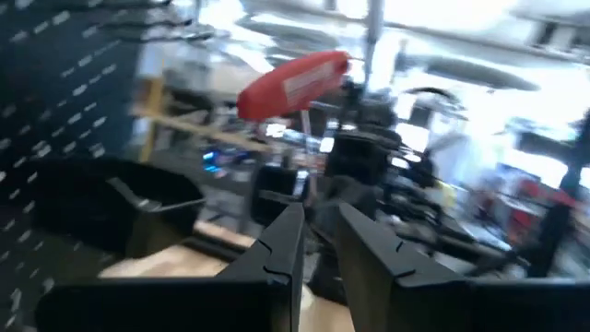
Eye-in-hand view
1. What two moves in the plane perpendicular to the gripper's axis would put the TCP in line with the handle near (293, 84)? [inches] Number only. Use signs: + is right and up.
[-0.5, +1.7]
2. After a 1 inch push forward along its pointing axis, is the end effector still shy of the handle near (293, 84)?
Yes
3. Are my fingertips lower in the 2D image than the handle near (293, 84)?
Yes
